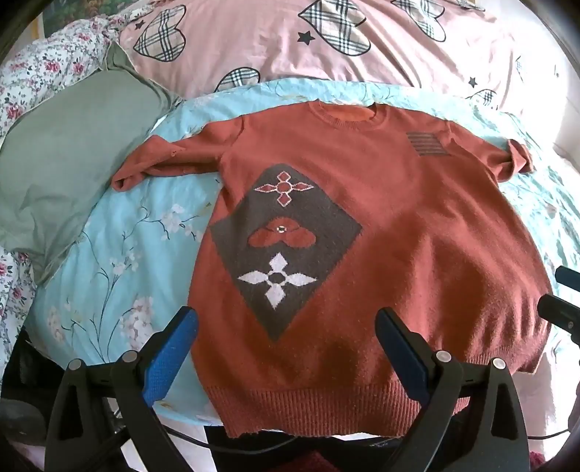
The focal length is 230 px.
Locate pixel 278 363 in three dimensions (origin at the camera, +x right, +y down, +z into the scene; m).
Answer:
(-0.009, 0.104, 0.165)

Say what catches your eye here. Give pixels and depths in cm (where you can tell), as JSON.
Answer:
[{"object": "small rust-orange knit sweater", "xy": [383, 226], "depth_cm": 24.5}, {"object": "light blue floral sheet", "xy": [119, 255], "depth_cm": 26.6}, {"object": "floral quilt", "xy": [30, 79]}, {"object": "green pillow", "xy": [71, 159]}]

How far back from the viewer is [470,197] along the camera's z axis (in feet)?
0.78

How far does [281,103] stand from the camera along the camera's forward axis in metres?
0.48

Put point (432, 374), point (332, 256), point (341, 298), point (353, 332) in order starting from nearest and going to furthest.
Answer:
point (432, 374) < point (353, 332) < point (341, 298) < point (332, 256)

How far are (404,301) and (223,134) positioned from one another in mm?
422

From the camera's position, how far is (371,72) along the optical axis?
501 mm

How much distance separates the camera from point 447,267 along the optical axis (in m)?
0.17

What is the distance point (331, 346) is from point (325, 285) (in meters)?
0.06

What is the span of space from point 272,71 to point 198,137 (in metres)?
0.32

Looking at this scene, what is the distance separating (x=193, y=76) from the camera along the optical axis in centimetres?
52.9

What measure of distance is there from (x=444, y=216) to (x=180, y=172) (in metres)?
0.42

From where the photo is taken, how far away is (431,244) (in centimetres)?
19.5

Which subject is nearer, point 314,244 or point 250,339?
point 250,339

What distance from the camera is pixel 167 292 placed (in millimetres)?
225

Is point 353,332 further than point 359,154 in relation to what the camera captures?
No

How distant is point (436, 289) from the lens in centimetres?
16.4

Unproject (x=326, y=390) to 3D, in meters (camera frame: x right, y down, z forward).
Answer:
(0.029, 0.118, 0.143)
